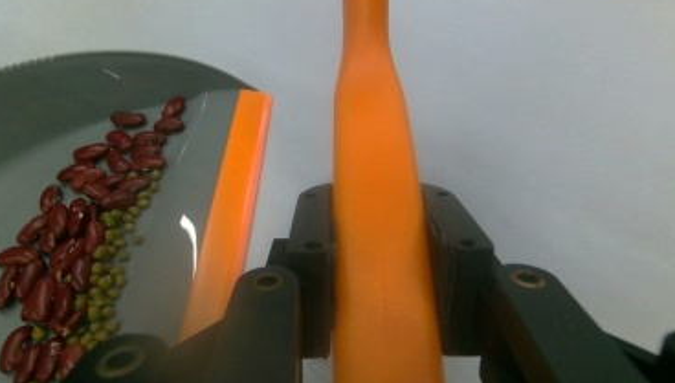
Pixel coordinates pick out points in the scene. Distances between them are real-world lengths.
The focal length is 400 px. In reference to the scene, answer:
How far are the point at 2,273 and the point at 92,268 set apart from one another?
0.118 ft

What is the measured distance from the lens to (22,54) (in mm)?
237

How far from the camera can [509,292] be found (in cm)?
6.7

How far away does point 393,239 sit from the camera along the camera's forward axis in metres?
0.091

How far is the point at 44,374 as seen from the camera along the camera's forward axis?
0.451 feet

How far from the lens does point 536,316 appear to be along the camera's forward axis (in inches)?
2.37

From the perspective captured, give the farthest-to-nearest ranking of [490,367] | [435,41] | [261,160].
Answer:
[435,41]
[261,160]
[490,367]

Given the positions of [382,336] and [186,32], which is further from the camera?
[186,32]

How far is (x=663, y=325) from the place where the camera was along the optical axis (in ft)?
0.478

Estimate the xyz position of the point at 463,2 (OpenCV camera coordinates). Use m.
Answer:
(0.081, -0.122, 0.256)

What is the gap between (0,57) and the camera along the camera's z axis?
23.6 cm

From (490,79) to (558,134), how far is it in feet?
0.153

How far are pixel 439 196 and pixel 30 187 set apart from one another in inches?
7.31

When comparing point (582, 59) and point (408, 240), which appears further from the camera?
point (582, 59)

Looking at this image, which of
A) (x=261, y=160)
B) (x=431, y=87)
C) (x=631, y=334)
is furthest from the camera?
(x=431, y=87)

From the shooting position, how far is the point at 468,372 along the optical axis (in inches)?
5.20

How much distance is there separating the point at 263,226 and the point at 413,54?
0.442 ft

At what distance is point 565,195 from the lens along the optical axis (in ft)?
0.579

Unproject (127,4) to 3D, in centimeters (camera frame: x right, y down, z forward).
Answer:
(-13.9, -12.4, 26.3)

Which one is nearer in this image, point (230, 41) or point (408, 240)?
point (408, 240)

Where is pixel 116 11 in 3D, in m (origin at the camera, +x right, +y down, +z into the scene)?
(-0.145, -0.118, 0.259)

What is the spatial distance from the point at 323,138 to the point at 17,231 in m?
0.141
